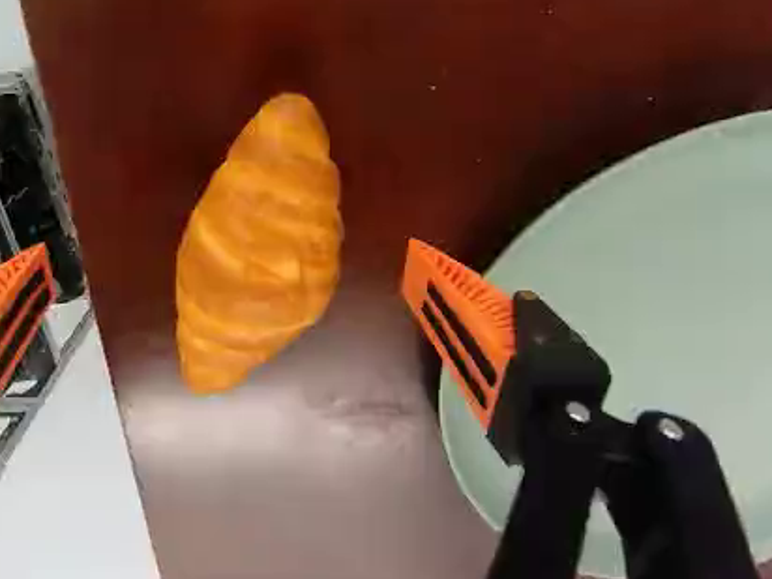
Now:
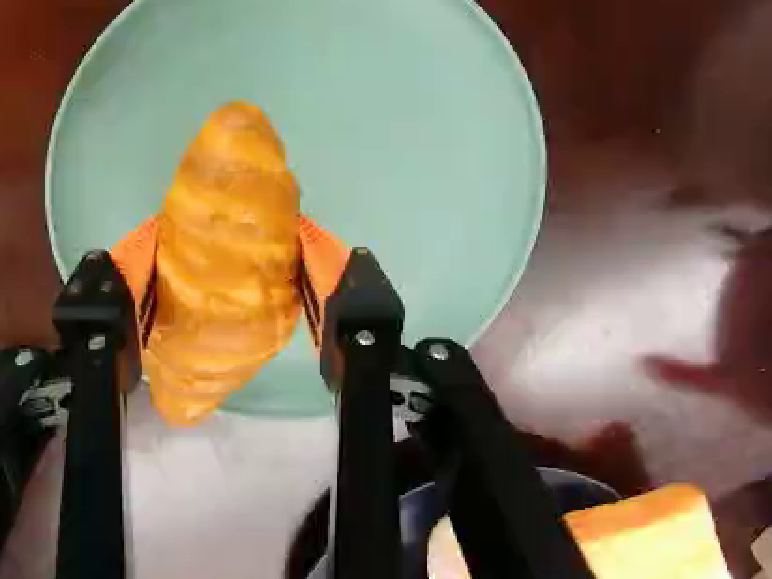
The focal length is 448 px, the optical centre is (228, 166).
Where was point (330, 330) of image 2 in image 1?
on the gripper
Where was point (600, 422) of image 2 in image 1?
out of view
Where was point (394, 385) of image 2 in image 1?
on the gripper
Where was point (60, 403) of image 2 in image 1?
on the gripper
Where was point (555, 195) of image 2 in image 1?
out of view
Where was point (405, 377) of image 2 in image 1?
on the gripper
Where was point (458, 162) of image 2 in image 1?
out of view
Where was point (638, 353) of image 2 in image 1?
out of view
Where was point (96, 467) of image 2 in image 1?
on the gripper
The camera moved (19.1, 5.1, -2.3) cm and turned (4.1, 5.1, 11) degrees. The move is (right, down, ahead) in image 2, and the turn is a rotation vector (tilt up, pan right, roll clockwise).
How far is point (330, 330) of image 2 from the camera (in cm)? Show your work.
Match in image 1: it moves with the camera, so can't triangulate
Estimated depth ≈ 13.1 cm
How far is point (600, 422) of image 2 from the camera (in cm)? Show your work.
Match in image 1: out of view, so can't triangulate
Estimated depth ≈ 28.8 cm
